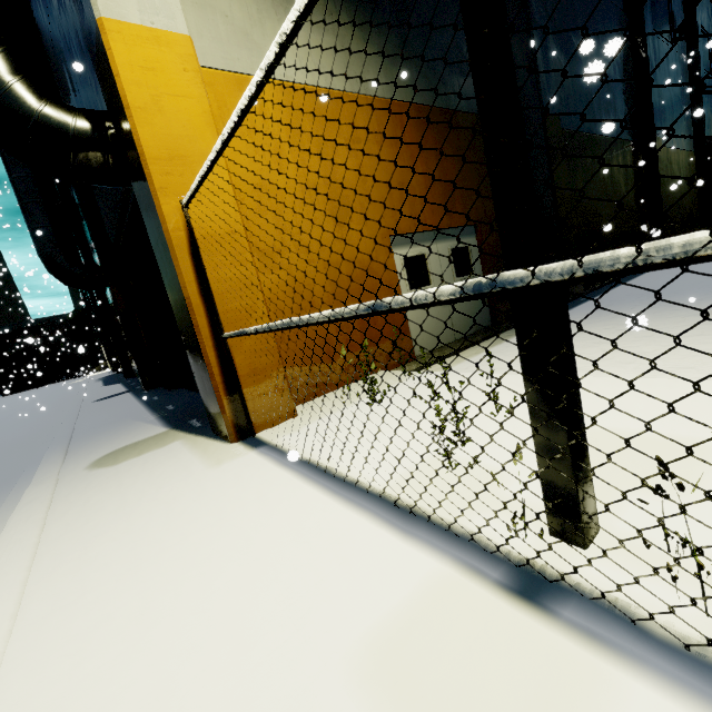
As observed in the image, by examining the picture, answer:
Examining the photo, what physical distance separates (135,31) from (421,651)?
20.0 ft

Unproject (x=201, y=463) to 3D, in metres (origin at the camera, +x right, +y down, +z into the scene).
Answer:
(-1.80, 1.26, 4.16)

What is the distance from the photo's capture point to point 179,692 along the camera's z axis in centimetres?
153

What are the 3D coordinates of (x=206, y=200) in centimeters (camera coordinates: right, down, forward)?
(-185, -192, 441)

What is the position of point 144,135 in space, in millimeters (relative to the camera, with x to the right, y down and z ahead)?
(-2393, -2493, 4020)

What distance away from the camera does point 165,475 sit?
13.3ft

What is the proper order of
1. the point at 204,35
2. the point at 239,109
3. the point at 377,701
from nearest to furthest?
the point at 377,701
the point at 239,109
the point at 204,35

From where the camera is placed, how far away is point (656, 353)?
179 inches

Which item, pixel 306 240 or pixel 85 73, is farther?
pixel 85 73

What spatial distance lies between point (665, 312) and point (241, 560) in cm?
798

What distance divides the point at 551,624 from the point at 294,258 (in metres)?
5.28

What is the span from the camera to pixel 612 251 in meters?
1.11

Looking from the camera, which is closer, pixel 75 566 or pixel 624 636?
pixel 624 636

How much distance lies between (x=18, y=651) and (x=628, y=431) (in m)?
4.15

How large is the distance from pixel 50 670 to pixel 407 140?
8.40 meters

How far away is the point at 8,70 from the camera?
4344 millimetres

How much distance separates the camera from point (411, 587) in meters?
1.78

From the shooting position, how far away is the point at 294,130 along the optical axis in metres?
5.68

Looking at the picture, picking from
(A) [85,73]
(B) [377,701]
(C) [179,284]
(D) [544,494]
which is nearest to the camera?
(B) [377,701]

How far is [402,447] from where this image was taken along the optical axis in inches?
131

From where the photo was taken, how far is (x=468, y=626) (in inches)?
58.9

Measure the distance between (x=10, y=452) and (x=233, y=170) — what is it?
376 inches

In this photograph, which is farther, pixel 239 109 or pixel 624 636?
pixel 239 109
